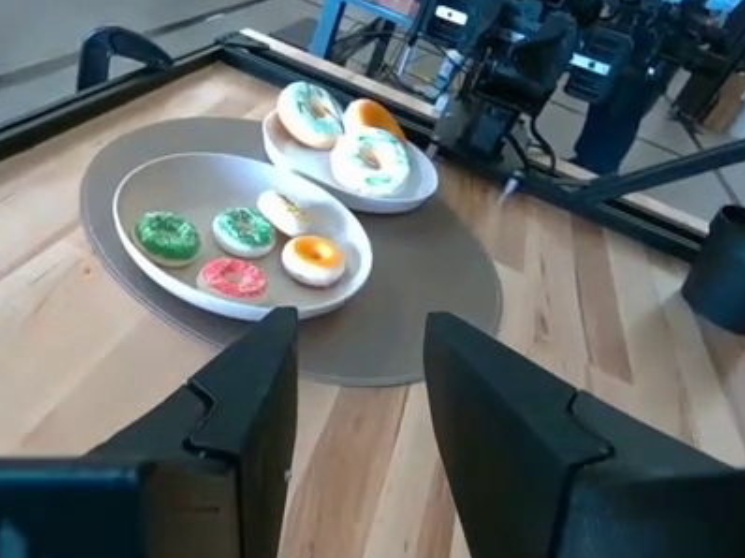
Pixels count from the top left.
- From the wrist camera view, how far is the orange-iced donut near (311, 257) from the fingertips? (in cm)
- Straight-line range from the fingertips to the orange-iced donut near (311, 257): 35.7 cm.
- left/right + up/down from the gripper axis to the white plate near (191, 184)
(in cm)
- The alignment correction needed for the white plate near (191, 184) in the gripper's frame is 11.9 cm to the left and 7.9 cm down.
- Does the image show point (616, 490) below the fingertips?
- Yes.
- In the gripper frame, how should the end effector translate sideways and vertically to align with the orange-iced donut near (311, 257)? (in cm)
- The alignment correction needed for the orange-iced donut near (311, 257) in the gripper's own frame is 1.7 cm to the left and 11.9 cm down.
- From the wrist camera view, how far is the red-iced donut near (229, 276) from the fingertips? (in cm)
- Straight-line range from the fingertips to the red-iced donut near (229, 276): 31.7 cm.
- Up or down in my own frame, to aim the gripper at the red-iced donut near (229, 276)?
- To aim directly at the red-iced donut near (229, 276), the end effector must shift, in its own frame, down.
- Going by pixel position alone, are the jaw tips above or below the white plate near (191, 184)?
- In the photo, the jaw tips are below the white plate near (191, 184).
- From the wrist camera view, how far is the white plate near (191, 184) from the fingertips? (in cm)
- Straight-line range from the fingertips to the white plate near (191, 184): 42.5 cm.
